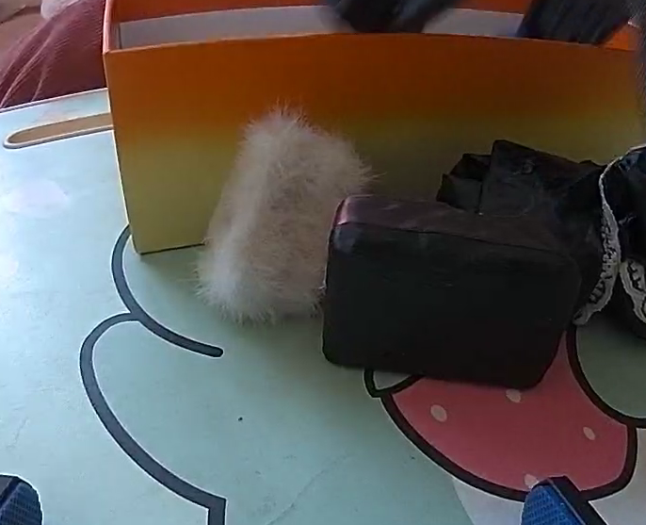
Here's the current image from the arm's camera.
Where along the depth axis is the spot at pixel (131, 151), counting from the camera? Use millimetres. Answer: 159 millimetres
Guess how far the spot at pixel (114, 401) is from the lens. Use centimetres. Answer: 13.3 centimetres
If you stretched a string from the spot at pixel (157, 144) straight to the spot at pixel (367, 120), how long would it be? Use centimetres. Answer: 6.3 centimetres
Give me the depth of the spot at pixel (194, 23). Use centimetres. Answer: 25.0 centimetres
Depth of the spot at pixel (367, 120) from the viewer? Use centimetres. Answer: 17.3 centimetres
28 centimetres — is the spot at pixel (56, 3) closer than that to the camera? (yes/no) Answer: No
